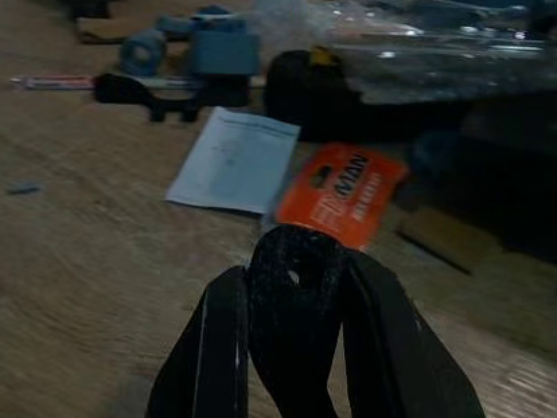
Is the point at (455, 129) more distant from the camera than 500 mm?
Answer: No
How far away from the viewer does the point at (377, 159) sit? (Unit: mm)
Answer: 299 mm
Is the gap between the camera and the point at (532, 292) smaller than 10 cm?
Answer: No
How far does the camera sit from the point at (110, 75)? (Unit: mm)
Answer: 336 mm
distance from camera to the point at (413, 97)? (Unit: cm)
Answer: 28.7 cm
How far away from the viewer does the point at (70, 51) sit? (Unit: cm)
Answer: 39.3 cm
